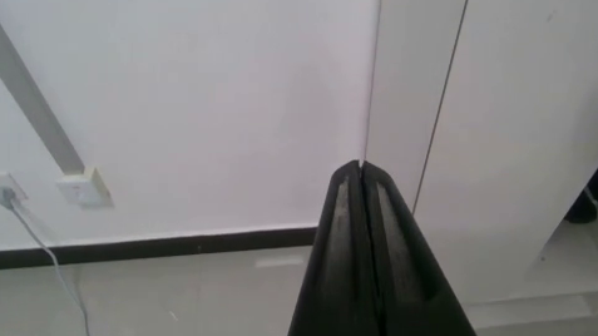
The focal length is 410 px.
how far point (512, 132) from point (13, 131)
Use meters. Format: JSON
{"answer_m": 0.682}
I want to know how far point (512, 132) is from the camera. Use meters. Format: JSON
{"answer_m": 0.399}
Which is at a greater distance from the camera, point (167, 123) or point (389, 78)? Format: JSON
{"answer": "point (167, 123)"}
